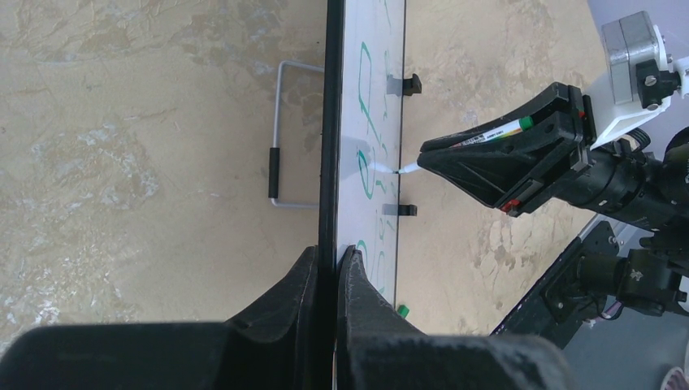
distance camera pixel column 526, row 47
(Unit: mm)
528 millimetres
distance camera pixel column 138, row 194
(Unit: mm)
315 millimetres
distance camera pixel column 663, row 136
(Unit: mm)
638 millimetres
distance camera pixel column 257, row 135
(Unit: mm)
359 millimetres
distance camera pixel column 353, row 88
(Unit: mm)
138 millimetres
distance camera pixel column 623, row 313
(Unit: mm)
635 millimetres
So how far away from us is pixel column 107, row 304 in this picture (mm)?
307 millimetres
